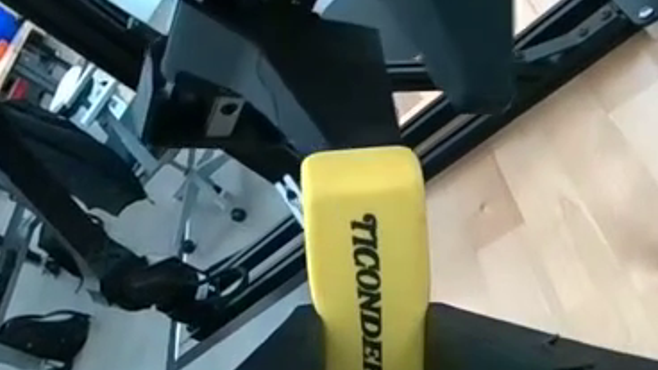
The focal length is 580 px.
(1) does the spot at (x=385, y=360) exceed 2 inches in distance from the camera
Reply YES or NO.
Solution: YES.
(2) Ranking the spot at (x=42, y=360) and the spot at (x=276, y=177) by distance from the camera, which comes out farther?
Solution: The spot at (x=42, y=360).
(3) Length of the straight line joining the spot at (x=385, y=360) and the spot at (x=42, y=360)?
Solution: 151 inches.
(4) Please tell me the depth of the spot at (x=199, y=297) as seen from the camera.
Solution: 28 inches.
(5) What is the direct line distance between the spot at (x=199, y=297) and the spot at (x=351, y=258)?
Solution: 25 inches.
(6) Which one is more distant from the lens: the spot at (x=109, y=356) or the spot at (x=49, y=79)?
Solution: The spot at (x=49, y=79).
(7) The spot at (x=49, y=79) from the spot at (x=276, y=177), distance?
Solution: 163 inches.
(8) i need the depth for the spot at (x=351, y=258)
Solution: 4 inches.
